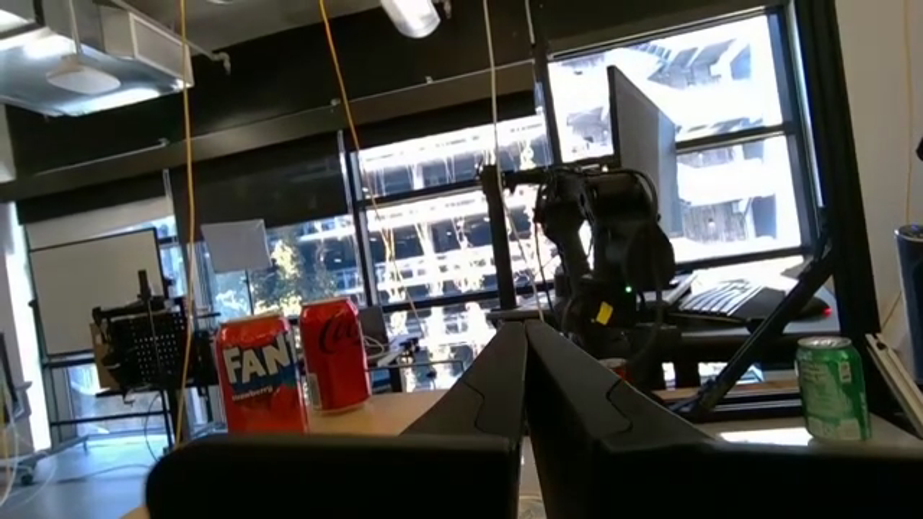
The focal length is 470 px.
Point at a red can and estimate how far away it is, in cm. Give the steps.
Position in the image: (332, 330)
Opposite edges: (306, 359), (364, 351)
Span in the image = √((364 − 306)² + (359 − 351)²) = 59 px
Actual span ≈ 6.1 cm
Distance = focal length × actual span ÷ span in the image = 470 × 6.1 ÷ 59 = 48.6 cm
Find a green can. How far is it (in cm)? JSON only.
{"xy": [828, 361], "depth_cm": 55.3}
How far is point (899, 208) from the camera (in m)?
2.51
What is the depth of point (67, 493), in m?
2.70
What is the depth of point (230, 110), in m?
3.32
